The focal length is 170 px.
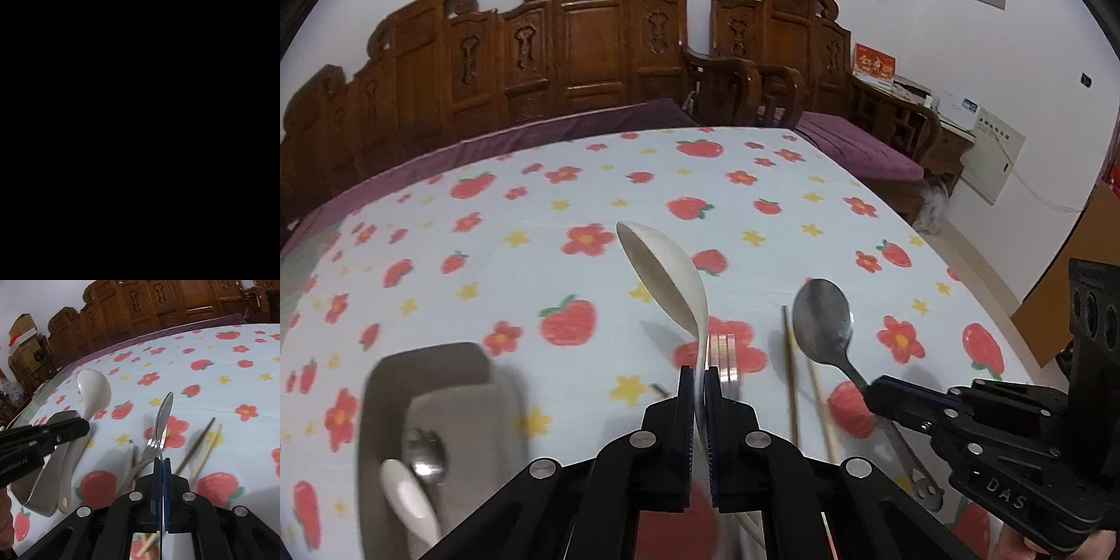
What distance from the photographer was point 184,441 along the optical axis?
0.22 meters

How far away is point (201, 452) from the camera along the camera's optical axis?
0.633 feet

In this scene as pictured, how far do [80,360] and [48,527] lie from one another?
5.500 feet

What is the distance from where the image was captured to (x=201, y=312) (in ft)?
3.05

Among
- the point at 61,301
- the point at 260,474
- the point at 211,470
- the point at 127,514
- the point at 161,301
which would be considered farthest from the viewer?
the point at 61,301

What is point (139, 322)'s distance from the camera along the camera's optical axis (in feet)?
3.86

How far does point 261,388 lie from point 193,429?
13.9 centimetres

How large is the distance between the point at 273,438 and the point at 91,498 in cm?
26.0

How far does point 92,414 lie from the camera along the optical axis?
0.18m

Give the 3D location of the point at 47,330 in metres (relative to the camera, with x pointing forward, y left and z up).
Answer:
(1.680, 1.241, 1.138)

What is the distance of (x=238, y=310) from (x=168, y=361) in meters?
0.91

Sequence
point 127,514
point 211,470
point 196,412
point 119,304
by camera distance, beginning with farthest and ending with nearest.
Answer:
point 119,304 > point 196,412 > point 211,470 > point 127,514

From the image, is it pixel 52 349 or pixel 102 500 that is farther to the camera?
pixel 52 349

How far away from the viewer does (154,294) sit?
996 mm

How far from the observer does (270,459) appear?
0.14 m

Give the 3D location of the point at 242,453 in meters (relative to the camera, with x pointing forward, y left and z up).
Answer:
(0.165, -0.120, -0.040)

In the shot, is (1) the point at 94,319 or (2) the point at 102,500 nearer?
(2) the point at 102,500

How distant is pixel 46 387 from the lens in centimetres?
94.8

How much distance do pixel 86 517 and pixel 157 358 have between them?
451 mm

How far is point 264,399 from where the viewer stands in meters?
0.20

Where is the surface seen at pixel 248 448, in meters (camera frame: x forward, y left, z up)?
(0.166, -0.129, -0.034)

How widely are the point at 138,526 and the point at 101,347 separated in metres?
1.63

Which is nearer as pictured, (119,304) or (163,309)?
(163,309)
